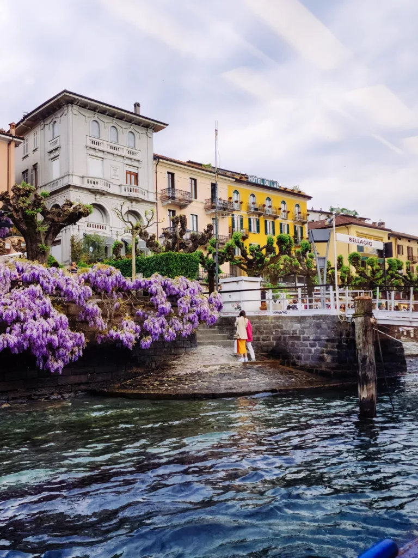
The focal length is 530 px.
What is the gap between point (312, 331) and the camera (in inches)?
731

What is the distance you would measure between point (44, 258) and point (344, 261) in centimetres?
4079

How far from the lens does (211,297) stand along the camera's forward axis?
19531 millimetres

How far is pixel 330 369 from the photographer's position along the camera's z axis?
1786 cm

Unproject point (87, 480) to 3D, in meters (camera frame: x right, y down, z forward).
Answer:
(-1.62, 2.69, 7.00)

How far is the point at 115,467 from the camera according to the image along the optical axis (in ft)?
24.8

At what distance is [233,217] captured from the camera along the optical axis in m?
48.1

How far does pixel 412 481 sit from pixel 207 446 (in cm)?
327

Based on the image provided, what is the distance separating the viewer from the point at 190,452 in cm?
831

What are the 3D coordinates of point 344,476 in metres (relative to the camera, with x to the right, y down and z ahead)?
(1.82, 2.65, 7.05)

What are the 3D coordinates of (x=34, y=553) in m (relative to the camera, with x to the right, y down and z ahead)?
(-1.62, 2.55, 4.89)

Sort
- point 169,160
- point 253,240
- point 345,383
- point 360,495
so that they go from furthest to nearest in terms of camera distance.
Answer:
point 253,240 → point 169,160 → point 345,383 → point 360,495

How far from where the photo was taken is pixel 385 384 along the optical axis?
1700 centimetres

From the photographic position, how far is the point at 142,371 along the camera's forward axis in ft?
55.6

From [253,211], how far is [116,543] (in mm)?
45471

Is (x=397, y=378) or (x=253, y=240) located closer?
(x=397, y=378)

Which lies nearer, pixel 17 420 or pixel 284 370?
pixel 17 420

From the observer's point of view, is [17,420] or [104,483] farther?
[17,420]

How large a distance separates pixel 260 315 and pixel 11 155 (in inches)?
870

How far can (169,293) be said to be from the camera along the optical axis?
17922 mm

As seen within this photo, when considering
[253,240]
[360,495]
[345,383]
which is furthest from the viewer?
[253,240]

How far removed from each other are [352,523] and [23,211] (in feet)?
63.7

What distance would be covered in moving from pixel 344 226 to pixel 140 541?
172 feet
